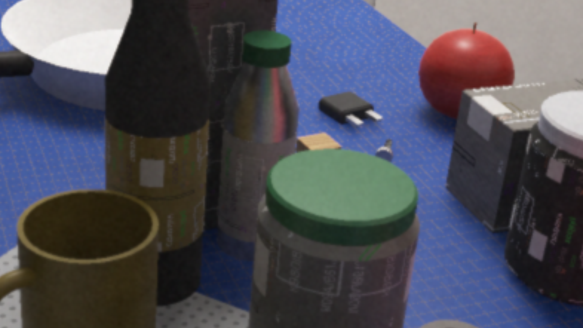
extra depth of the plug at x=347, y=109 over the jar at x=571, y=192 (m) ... 0.24
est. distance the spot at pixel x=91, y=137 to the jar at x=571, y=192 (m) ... 0.38
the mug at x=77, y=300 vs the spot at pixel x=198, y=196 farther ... spot at pixel x=198, y=196
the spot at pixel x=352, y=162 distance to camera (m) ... 0.53
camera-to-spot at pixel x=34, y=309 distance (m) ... 0.50
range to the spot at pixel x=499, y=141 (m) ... 0.69
